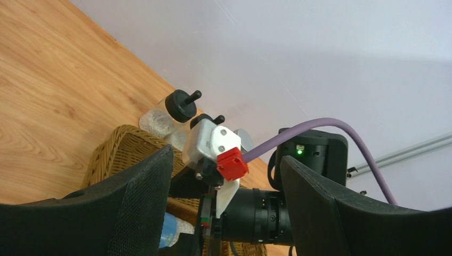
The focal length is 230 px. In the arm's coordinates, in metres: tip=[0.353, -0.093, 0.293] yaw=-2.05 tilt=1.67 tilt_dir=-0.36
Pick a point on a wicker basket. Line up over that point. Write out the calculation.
Wicker basket: pixel (130, 144)
Going straight down, the gripper lands: below the picture
Offset right in the picture: about 0.015 m
Offset up in the picture: about 0.181 m
Picture right, in the arm's axes = (cos(yaw), sin(yaw)) = (cos(-2.05), sin(-2.05)) = (-0.461, -0.887)
Picture up, in the arm's axes = (-sin(yaw), cos(yaw)) = (0.887, -0.461)
Move = offset right * picture right + offset up * picture up = 0.015 * (-0.461, -0.887) + 0.181 * (0.887, -0.461) = (0.154, -0.097) m
Target = tip + move = (0.353, -0.093) + (0.154, -0.097) = (0.507, -0.190) m
Distance to move = sqrt(0.154^2 + (-0.097)^2) = 0.182 m
Lined up before moving (within 0.02 m)? 0.182 >= 0.02, so no
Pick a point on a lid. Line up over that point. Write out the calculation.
Lid: pixel (179, 101)
Going straight down, the gripper lands: below the picture
Offset right in the picture: about 0.038 m
Offset up in the picture: about 0.261 m
Picture right, in the arm's axes = (cos(yaw), sin(yaw)) = (cos(-2.05), sin(-2.05)) = (-0.461, -0.887)
Picture up, in the arm's axes = (-sin(yaw), cos(yaw)) = (0.887, -0.461)
Move = offset right * picture right + offset up * picture up = 0.038 * (-0.461, -0.887) + 0.261 * (0.887, -0.461) = (0.214, -0.154) m
Target = tip + move = (0.353, -0.093) + (0.214, -0.154) = (0.567, -0.247) m
Distance to move = sqrt(0.214^2 + (-0.154)^2) = 0.264 m
Lined up before moving (within 0.02 m)? 0.264 >= 0.02, so no
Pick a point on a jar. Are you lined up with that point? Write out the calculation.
Jar: pixel (162, 120)
Going straight down, the gripper lands: below the picture
Offset right in the picture: about 0.040 m
Offset up in the picture: about 0.246 m
Picture right, in the arm's axes = (cos(yaw), sin(yaw)) = (cos(-2.05), sin(-2.05)) = (-0.461, -0.887)
Picture up, in the arm's axes = (-sin(yaw), cos(yaw)) = (0.887, -0.461)
Move = offset right * picture right + offset up * picture up = 0.040 * (-0.461, -0.887) + 0.246 * (0.887, -0.461) = (0.200, -0.149) m
Target = tip + move = (0.353, -0.093) + (0.200, -0.149) = (0.553, -0.242) m
Distance to move = sqrt(0.200^2 + (-0.149)^2) = 0.249 m
Lined up (within 0.02 m)? 0.249 >= 0.02, so no
